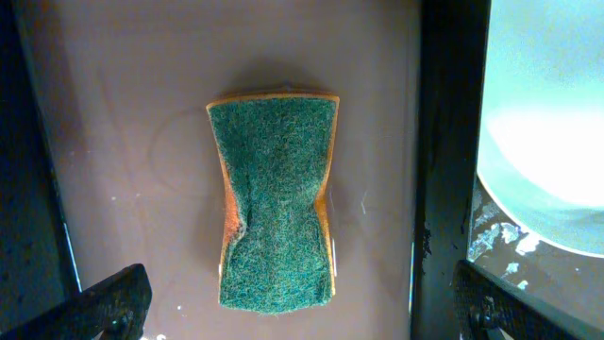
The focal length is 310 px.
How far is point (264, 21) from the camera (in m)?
0.135
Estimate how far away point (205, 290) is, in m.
0.162
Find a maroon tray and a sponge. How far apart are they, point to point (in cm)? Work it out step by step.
Maroon tray: pixel (123, 142), depth ≈ 14.3 cm
Sponge: pixel (275, 204), depth ≈ 12.7 cm
Offset across the image ≈ 7.8 cm
Depth offset = 14.3 − 12.7 = 1.6 cm
Distance = √(offset across the image² + depth offset²) = √(7.8² + 1.6²) = 8.0 cm
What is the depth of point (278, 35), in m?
0.137
